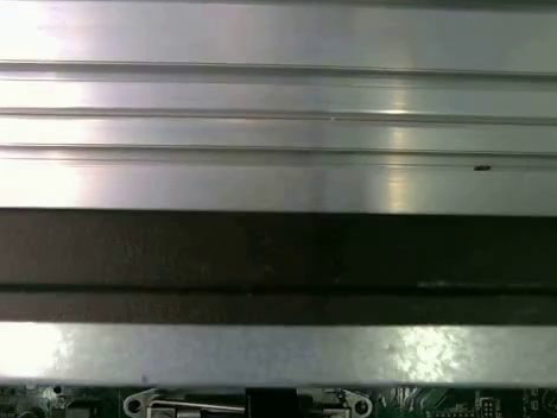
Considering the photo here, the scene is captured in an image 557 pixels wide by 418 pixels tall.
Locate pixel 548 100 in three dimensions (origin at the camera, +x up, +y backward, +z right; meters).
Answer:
(0.055, -0.250, 0.137)

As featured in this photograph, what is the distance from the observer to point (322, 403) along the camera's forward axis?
0.640 ft

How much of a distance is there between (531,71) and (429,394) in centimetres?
16.7

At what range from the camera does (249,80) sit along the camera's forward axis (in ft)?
0.76

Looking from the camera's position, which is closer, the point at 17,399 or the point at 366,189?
the point at 17,399

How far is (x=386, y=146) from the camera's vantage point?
0.24 m

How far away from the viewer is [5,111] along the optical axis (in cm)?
22.0

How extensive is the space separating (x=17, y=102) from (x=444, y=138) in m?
0.21

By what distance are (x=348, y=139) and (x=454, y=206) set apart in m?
0.06

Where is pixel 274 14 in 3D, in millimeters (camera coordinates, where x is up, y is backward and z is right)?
(94, -229, -2)

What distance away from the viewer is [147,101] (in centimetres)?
22.7

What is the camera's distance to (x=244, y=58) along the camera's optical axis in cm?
22.9

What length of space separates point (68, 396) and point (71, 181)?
0.329ft

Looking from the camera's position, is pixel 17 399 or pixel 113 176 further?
pixel 113 176

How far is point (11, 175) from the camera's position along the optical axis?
0.729 feet

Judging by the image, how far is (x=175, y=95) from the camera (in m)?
0.23

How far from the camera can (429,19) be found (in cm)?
23.9

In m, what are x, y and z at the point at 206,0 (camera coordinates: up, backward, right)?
(0.101, -0.225, -0.035)

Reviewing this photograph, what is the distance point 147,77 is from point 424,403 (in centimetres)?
19.4

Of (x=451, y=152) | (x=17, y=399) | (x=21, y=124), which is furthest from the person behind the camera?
(x=451, y=152)

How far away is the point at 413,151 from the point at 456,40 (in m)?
0.06

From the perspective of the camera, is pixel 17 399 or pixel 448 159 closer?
pixel 17 399

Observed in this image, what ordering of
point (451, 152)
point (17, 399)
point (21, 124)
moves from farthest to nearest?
1. point (451, 152)
2. point (21, 124)
3. point (17, 399)
